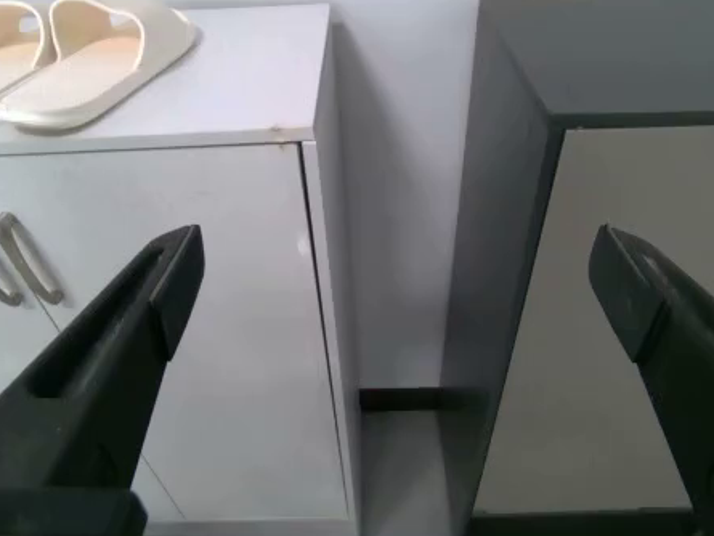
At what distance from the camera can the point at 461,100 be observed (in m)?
0.725

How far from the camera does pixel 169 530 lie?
93.3 centimetres

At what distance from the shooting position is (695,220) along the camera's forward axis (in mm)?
503

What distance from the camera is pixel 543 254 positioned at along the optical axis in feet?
1.749

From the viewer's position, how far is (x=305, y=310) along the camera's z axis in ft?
1.848

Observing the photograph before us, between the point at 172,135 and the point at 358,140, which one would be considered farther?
the point at 358,140

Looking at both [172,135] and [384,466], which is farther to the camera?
[384,466]

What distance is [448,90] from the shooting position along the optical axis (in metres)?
0.716

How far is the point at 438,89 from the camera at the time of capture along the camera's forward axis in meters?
0.715

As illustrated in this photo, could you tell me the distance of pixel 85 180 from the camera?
0.441m

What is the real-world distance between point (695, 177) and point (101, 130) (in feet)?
1.690

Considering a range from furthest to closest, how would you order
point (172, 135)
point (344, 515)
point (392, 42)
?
point (344, 515)
point (392, 42)
point (172, 135)

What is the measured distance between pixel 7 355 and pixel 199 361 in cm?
23.1

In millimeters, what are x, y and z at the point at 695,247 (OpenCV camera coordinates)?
(345, -20, 525)

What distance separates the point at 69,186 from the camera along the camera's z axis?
445mm

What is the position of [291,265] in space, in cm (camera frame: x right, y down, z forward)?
(-6.5, -0.2, 51.3)

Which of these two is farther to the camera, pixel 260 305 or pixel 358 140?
pixel 358 140

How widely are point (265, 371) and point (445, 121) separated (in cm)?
42.7

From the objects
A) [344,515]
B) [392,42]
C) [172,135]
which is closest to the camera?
[172,135]

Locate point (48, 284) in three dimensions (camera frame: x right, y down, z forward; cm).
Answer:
(-31.7, 1.7, 53.8)

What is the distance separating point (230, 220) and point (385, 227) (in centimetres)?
44.7

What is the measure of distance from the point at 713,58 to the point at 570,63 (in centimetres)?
14.6

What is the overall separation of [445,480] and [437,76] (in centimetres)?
76.2
